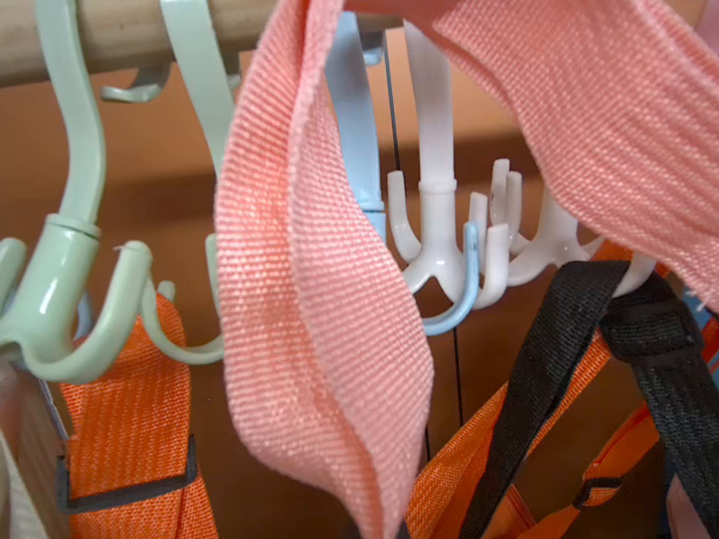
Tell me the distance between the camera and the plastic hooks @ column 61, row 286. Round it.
13 centimetres.
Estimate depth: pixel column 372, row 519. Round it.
8 centimetres.
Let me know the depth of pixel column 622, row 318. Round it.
16 centimetres.
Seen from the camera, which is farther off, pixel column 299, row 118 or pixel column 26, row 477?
Pixel column 26, row 477.
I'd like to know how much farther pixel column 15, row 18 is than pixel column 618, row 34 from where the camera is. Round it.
5 centimetres.
